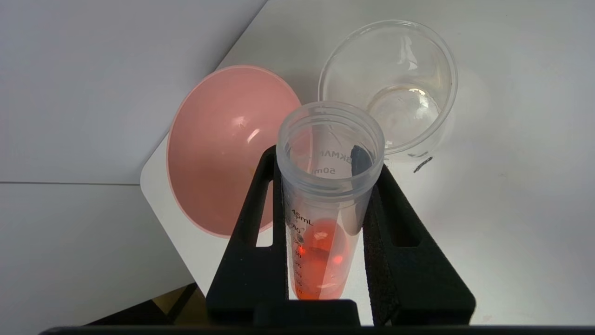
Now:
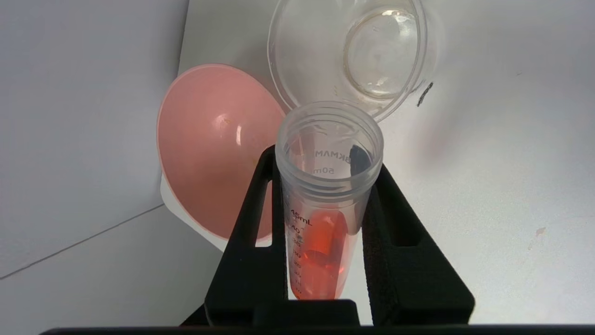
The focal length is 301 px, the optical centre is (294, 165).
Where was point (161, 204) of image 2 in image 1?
[136, 184]
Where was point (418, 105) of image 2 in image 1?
[415, 171]
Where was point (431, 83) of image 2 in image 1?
[431, 157]
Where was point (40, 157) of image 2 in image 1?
[65, 83]
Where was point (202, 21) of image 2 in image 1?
[258, 39]
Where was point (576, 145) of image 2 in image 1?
[532, 248]
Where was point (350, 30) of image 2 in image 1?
[380, 92]
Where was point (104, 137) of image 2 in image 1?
[127, 94]
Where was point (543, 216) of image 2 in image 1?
[492, 304]
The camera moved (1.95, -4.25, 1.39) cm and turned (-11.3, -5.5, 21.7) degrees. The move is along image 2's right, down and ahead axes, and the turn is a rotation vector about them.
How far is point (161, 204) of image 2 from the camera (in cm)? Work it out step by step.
Match in image 1: (136, 184)
Lens distortion: small
Corrected for the turn = (136, 184) rotated by (11.3, 5.5, -21.7) degrees = (178, 175)
Disparity in y = 175 - 204 = -29 px
Pixels from centre = 175 - 165 = 10 px
Depth = (focal length × move down - pixels from centre × move ahead) / disparity = (301 × (-4.25) - 10 × 1.39) / (-29) = (-1279.25 - 13.9) / (-29) = -1293.15 / (-29) = 44.6 cm
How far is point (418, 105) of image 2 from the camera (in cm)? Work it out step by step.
Match in image 1: (415, 171)
Lens distortion: small
Corrected for the turn = (415, 171) rotated by (11.3, 5.5, -21.7) degrees = (435, 56)
Disparity in y = 56 - 105 = -49 px
Pixels from centre = 56 - 165 = -109 px
Depth = (focal length × move down - pixels from centre × move ahead) / disparity = (301 × (-4.25) - (-109) × 1.39) / (-49) = (-1279.25 - (-151.51)) / (-49) = -1127.74 / (-49) = 23.0 cm
